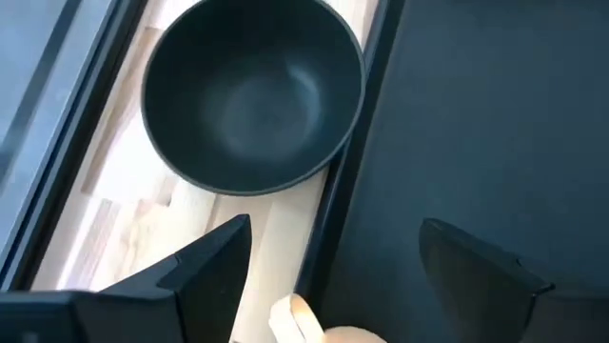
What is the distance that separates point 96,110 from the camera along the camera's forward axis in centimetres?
32.8

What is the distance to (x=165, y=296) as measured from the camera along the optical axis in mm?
55

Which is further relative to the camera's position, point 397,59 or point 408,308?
point 397,59

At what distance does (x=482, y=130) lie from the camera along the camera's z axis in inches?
11.06

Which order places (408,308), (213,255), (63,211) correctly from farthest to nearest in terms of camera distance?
1. (63,211)
2. (408,308)
3. (213,255)

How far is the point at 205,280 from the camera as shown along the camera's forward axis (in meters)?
0.07

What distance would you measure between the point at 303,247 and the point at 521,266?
21.3 cm

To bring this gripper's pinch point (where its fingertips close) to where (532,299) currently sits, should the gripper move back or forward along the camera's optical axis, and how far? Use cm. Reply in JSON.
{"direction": "back", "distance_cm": 5.2}

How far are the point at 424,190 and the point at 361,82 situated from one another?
114 millimetres

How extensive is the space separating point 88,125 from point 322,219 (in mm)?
269

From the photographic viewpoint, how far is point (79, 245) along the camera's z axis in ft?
0.96

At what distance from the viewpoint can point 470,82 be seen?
29.5 centimetres

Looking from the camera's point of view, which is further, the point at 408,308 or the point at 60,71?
the point at 60,71

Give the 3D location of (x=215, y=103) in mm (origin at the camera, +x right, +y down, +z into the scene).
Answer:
(-84, -65, 283)

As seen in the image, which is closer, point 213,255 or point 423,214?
point 213,255

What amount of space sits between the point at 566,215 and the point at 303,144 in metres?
0.23

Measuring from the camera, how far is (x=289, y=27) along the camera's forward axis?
0.26m

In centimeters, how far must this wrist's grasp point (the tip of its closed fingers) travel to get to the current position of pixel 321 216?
16.0

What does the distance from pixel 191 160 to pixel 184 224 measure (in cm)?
7.7

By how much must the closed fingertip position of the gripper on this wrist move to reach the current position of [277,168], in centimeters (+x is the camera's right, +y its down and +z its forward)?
(-3.6, -2.4, 15.7)

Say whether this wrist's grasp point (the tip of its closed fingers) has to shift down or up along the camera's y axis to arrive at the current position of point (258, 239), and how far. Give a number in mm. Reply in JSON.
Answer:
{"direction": "down", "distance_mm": 40}

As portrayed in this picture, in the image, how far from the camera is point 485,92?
0.29 meters

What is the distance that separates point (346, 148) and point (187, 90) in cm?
14.8

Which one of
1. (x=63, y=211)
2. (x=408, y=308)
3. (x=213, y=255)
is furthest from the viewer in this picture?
(x=63, y=211)

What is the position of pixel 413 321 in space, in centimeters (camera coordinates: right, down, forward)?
(8.5, 11.9, 24.6)

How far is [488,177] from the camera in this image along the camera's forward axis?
0.27 metres

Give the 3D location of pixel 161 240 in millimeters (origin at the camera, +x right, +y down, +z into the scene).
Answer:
(-136, 62, 286)
